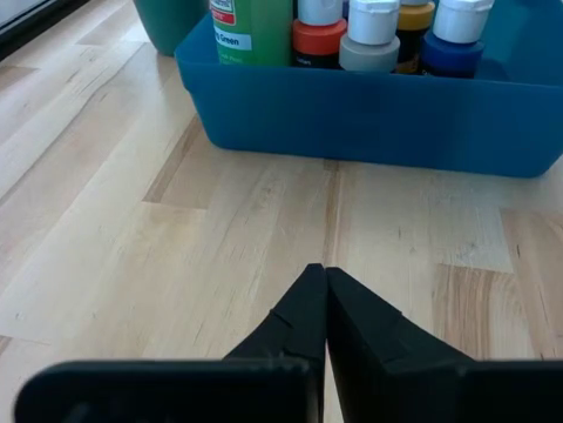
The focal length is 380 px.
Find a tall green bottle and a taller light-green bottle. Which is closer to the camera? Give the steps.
Tall green bottle: at (167, 19), depth ≈ 35.2 cm
Taller light-green bottle: at (251, 21), depth ≈ 20.8 cm
Comparison: 20.8 < 35.2
Closer: taller light-green bottle
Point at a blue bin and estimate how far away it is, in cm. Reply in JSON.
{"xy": [493, 123], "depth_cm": 21.6}
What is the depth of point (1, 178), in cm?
26.1
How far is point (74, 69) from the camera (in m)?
0.362
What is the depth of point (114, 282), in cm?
20.3
